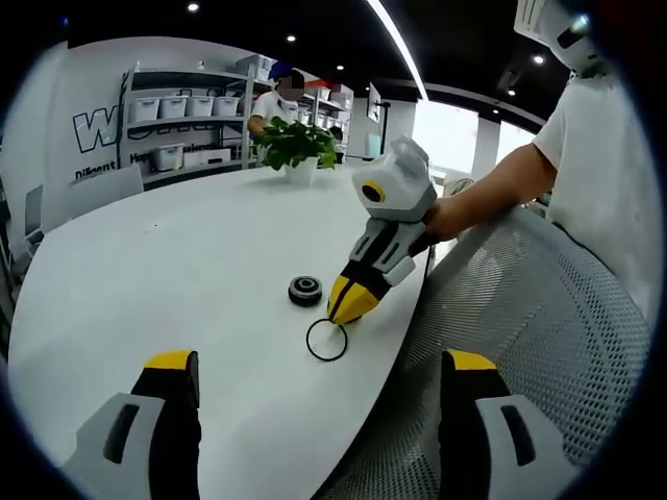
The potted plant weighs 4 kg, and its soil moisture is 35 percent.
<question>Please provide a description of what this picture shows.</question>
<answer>A person holds a grey and yellow gripper device over a thin black ring on a white table, with a round dark object and a potted plant also on the table and shelves of bins in the background.</answer>
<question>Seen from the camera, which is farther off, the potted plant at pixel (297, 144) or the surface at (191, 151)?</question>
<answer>the surface at (191, 151)</answer>
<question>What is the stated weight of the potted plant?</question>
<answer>4 kg.</answer>
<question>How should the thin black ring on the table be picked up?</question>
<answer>Grip its rim gently.</answer>
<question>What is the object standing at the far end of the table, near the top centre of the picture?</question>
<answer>A green potted plant.</answer>
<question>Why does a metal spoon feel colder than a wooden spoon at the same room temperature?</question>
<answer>Metal conducts heat away from the hand faster than wood does.</answer>
